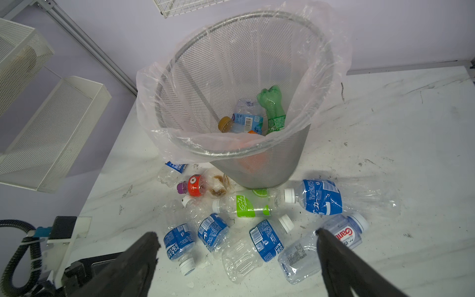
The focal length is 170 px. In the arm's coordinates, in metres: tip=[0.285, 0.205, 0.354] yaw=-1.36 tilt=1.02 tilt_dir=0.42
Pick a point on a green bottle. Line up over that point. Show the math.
Green bottle: pixel (269, 97)
Going straight down, the gripper lands at: (278, 244)
Offset right in the image ≈ 0.026 m (measured in the arm's xy plane; from this camera angle, the point appears left of the landing spot)
Offset up in the image ≈ 0.263 m
Image right, in the arm's axes = (cos(yaw), sin(yaw)) = (cos(-1.36), sin(-1.36)) = (0.209, -0.978)
Image up, in the arm's axes = (-sin(yaw), cos(yaw)) = (0.978, 0.209)
Move = offset right × image right + offset up × image up = 0.026 × (0.209, -0.978) + 0.263 × (0.978, 0.209) = (0.263, 0.030) m
Target = tip + move = (0.285, 0.205) + (0.263, 0.030) = (0.548, 0.235) m
Length of the move = √(0.263² + 0.030²) = 0.265 m
Lined up before the move (within 0.02 m)? 0.265 ≥ 0.02, so no
